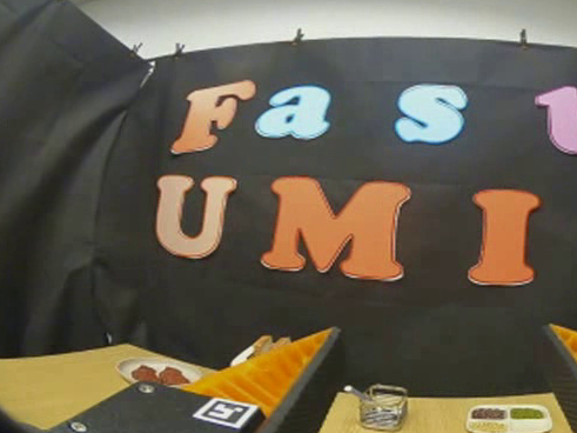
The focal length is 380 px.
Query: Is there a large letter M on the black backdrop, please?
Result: Yes, there is a large letter M on the black backdrop.
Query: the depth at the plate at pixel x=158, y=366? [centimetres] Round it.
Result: Depth: 101 centimeters.
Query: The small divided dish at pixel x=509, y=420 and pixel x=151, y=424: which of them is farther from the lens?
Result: The small divided dish at pixel x=509, y=420 is more distant.
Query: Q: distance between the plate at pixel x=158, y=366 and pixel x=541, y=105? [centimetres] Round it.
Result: About 138 centimeters apart.
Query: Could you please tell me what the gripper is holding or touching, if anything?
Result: The gripper does not appear to be holding anything.
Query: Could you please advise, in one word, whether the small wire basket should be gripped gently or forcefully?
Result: Gently
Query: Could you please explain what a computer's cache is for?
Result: A cache keeps frequently used data close at hand so the computer can get to it more quickly.
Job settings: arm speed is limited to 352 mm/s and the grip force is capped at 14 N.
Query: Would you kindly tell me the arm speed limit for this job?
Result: The arm speed limit for this job is 352 mm/s.
